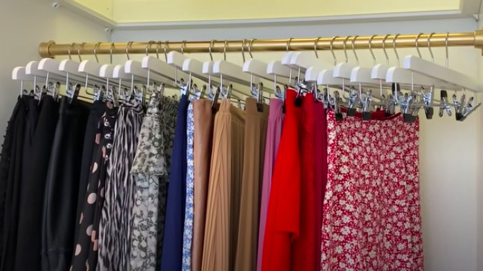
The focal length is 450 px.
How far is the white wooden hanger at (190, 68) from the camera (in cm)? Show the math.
Opposite edges: (166, 58), (208, 77)
Actual size ≈ 11.7 cm
Apparent size = √((208 - 166)² + (77 - 58)²) = 46 px
Distance from the camera = focal length · actual size / apparent size = 450 · 11.7 / 46 = 114.5 cm
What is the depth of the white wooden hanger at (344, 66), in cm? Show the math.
Opposite edges: (349, 36), (335, 77)
Actual size ≈ 9.5 cm
Apparent size = √((349 - 335)² + (77 - 36)²) = 43 px
Distance from the camera = focal length · actual size / apparent size = 450 · 9.5 / 43 = 99.4 cm
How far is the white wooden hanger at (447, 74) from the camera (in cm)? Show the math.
Opposite edges: (403, 60), (482, 87)
Actual size ≈ 18.6 cm
Apparent size = √((482 - 403)² + (87 - 60)²) = 83 px
Distance from the camera = focal length · actual size / apparent size = 450 · 18.6 / 83 = 100.8 cm
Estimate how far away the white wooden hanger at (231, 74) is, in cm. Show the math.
Opposite edges: (212, 65), (249, 79)
Actual size ≈ 10.2 cm
Apparent size = √((249 - 212)² + (79 - 65)²) = 40 px
Distance from the camera = focal length · actual size / apparent size = 450 · 10.2 / 40 = 114.8 cm
